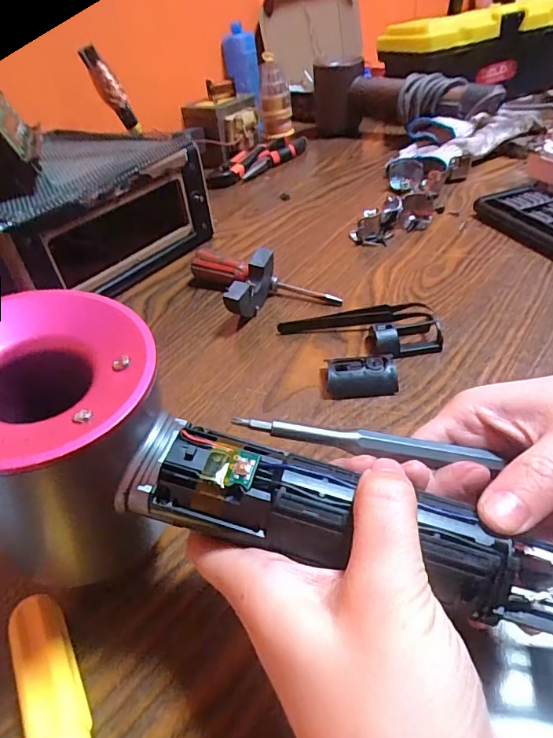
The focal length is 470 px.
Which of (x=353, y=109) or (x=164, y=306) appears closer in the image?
(x=164, y=306)

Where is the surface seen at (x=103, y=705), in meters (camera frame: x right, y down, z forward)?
(-0.066, 0.129, 0.180)

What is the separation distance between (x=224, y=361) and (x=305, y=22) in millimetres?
870

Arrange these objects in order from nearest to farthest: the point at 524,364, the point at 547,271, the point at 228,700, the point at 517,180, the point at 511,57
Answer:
the point at 228,700 < the point at 524,364 < the point at 547,271 < the point at 517,180 < the point at 511,57

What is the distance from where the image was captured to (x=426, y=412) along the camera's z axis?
277 millimetres

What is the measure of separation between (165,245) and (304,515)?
0.364 m

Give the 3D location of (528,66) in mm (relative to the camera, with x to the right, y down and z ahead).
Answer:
(393, -473, 734)

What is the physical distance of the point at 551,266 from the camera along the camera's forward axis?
386mm

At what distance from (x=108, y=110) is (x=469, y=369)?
0.528m

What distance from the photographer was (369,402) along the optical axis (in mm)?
289

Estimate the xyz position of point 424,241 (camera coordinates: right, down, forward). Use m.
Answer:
(0.141, -0.121, 0.446)

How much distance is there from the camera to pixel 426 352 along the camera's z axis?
12.55 inches

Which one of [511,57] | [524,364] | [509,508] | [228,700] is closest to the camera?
[509,508]

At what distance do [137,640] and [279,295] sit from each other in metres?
0.274

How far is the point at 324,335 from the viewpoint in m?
0.348

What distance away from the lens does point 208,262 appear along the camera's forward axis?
1.357ft

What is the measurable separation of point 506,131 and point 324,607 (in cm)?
64.2

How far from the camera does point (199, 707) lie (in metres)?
0.176

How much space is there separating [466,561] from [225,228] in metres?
0.443

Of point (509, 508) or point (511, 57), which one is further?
point (511, 57)

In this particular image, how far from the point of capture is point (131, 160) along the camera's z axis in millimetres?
398

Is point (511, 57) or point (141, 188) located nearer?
point (141, 188)

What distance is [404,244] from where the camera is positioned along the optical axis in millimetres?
448
